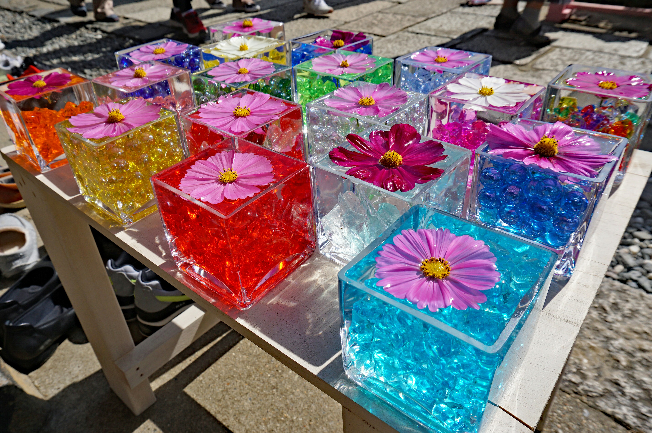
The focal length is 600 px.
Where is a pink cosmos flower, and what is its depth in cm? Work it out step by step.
Position in the image: (437, 269)
Edges: (375, 262), (499, 275)
Apparent size = √((499 - 375)² + (275 - 262)²) = 125 px
True size ≈ 7.8 cm
Depth = focal length × true size / apparent size = 600 × 7.8 / 125 = 37.4 cm
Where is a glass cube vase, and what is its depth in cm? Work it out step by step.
Position in the image: (239, 227)
Edges: (167, 239), (313, 215)
Apparent size = √((313 - 167)² + (239 - 215)²) = 148 px
True size ≈ 11.4 cm
Depth = focal length × true size / apparent size = 600 × 11.4 / 148 = 46.2 cm
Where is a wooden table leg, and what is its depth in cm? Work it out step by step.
Position in the image: (83, 285)
Edges: (11, 160), (142, 410)
Apparent size = √((142 - 11)² + (410 - 160)²) = 282 px
True size ≈ 36.3 cm
Depth = focal length × true size / apparent size = 600 × 36.3 / 282 = 77.2 cm
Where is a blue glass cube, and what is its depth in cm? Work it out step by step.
Position in the image: (543, 197)
Edges: (470, 198), (608, 196)
Apparent size = √((608 - 470)² + (198 - 196)²) = 138 px
True size ≈ 10.5 cm
Depth = focal length × true size / apparent size = 600 × 10.5 / 138 = 45.7 cm
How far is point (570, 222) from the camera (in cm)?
45.1
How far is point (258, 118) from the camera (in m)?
0.526
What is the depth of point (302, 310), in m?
0.465
